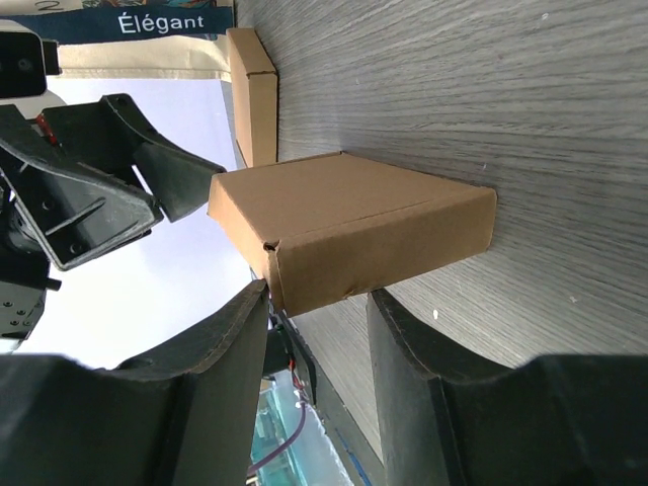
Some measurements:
The box at (336, 227) is located 3.3 cm from the end effector's fingertips.
